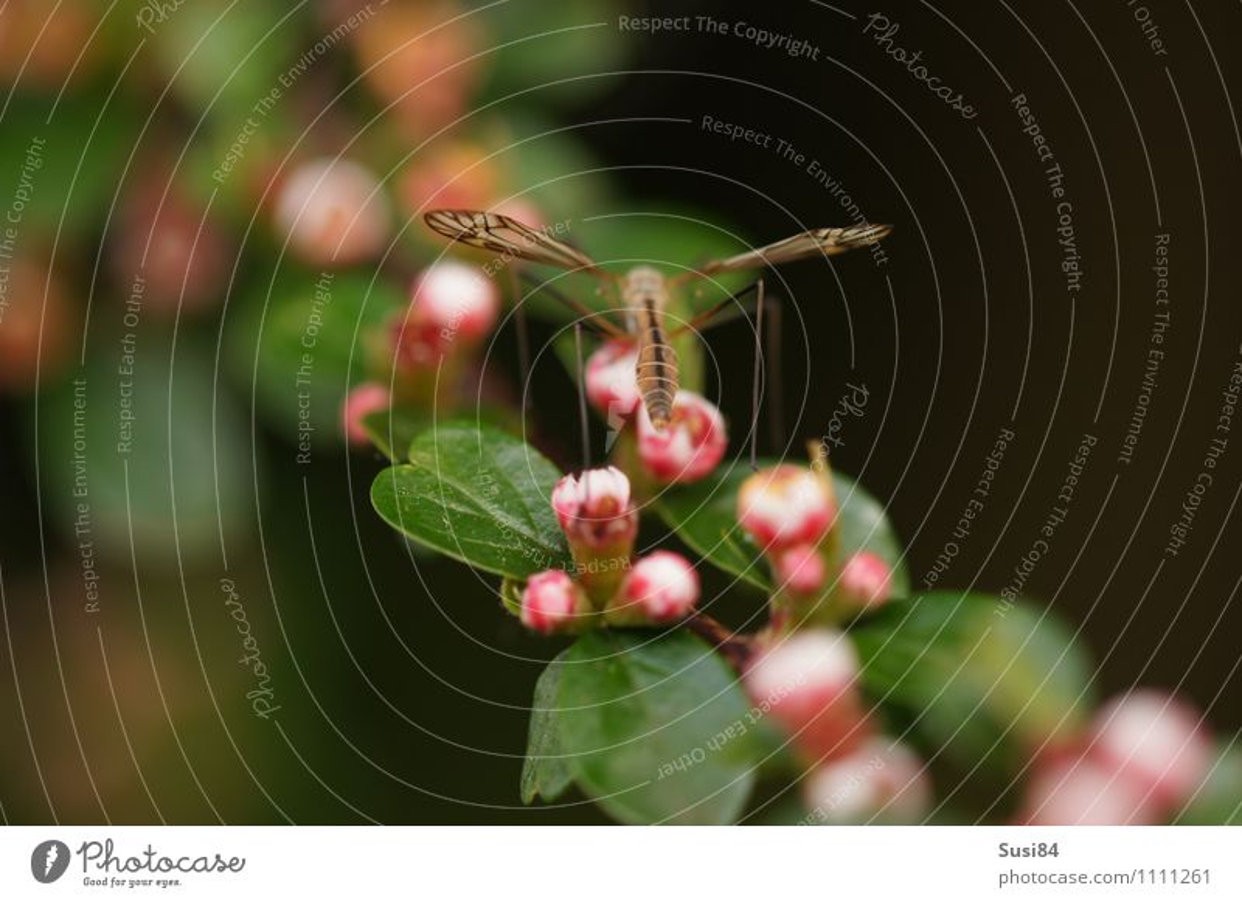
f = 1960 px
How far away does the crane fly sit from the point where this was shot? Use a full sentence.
Measured from the camera, the crane fly is 0.120 meters away.
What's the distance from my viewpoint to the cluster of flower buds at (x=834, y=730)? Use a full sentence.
From the viewpoint of this photo, the cluster of flower buds at (x=834, y=730) is 0.112 meters away.
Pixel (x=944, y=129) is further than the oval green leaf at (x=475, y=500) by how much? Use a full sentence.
Behind the oval green leaf at (x=475, y=500), at a greater camera distance, sits pixel (x=944, y=129), by 0.027 meters.
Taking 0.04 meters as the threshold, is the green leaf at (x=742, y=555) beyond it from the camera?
yep
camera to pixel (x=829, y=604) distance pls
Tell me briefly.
The camera is separated from pixel (x=829, y=604) by 0.109 meters.
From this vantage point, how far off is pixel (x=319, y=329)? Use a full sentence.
The estimated depth of pixel (x=319, y=329) from the camera is 0.121 meters.
